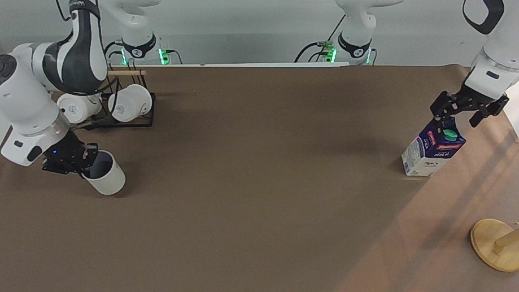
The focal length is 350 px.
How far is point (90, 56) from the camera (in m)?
0.650
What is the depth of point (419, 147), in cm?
93.9
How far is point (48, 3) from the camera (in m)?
1.689
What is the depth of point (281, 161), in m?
1.022
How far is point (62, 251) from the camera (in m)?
0.857
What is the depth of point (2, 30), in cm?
179.4
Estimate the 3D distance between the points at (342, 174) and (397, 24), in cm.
125.6
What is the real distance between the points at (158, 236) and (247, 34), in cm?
132.2
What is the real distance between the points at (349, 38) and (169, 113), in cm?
70.9
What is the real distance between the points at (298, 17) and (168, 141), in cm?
112.9
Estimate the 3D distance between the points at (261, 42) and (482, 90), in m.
1.430
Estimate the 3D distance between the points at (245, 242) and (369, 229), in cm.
32.6
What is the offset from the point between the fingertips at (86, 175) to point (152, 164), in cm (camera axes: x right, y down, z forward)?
12.6, -1.6, 14.2
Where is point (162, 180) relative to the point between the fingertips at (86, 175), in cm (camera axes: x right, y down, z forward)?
16.1, 2.8, 11.3
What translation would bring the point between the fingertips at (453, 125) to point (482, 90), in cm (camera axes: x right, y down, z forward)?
-5.5, -6.1, -18.4
